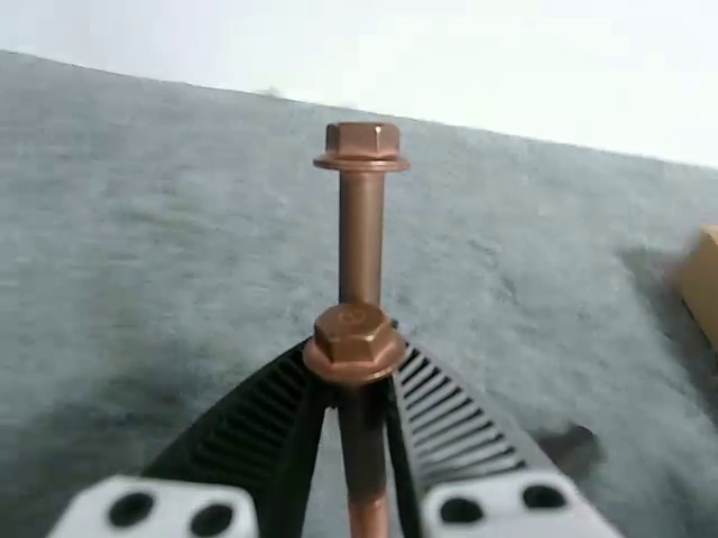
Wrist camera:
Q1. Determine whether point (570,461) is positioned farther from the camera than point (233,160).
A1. No.

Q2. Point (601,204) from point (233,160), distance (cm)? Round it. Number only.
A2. 26

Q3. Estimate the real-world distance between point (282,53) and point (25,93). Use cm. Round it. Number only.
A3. 18

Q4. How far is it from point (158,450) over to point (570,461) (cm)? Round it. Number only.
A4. 15

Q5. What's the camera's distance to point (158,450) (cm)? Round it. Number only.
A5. 18

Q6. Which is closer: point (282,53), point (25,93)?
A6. point (25,93)

